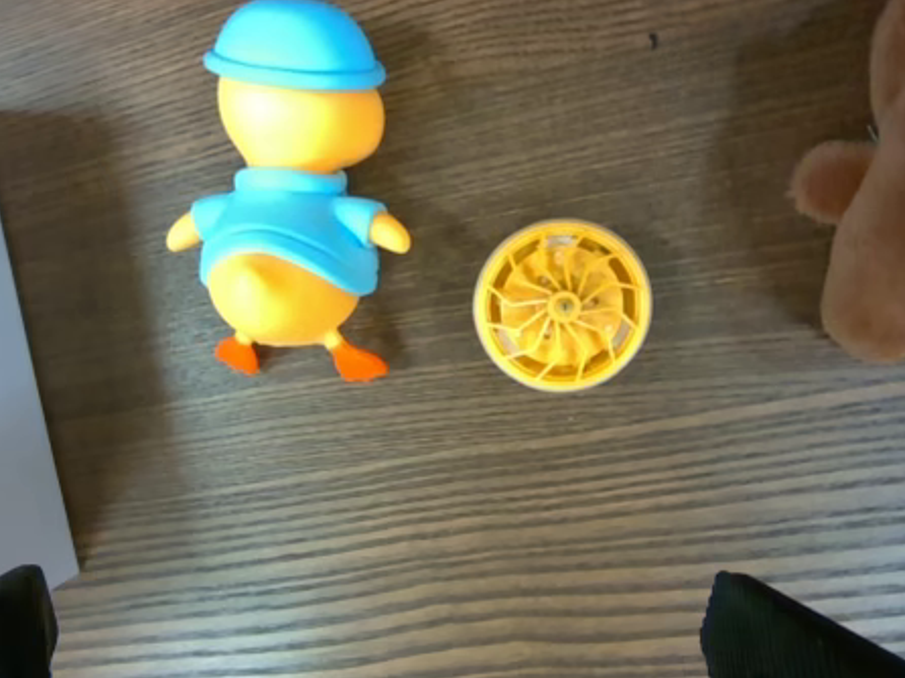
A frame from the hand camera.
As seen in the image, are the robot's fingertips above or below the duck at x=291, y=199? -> Below.
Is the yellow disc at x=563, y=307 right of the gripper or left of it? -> right
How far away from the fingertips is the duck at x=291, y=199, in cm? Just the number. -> 13.6
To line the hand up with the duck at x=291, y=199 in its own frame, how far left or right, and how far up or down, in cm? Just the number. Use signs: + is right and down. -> [-2.9, -3.2]
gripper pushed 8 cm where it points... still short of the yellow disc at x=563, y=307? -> Yep.
